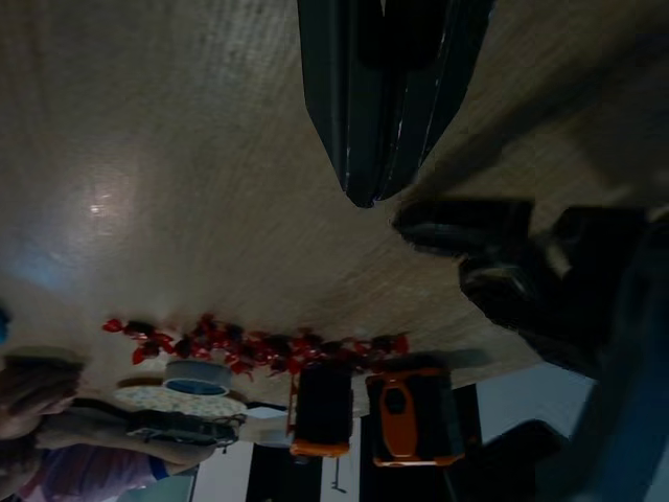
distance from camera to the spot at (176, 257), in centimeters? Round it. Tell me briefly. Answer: The depth of the spot at (176, 257) is 26 cm.
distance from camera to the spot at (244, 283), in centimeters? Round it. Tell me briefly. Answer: The depth of the spot at (244, 283) is 29 cm.
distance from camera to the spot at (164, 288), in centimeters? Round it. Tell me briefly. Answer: The depth of the spot at (164, 288) is 30 cm.
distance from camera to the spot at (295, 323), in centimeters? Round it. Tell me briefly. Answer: The depth of the spot at (295, 323) is 35 cm.
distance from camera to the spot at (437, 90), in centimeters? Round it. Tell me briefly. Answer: The depth of the spot at (437, 90) is 7 cm.
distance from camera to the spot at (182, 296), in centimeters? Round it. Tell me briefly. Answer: The depth of the spot at (182, 296) is 31 cm.
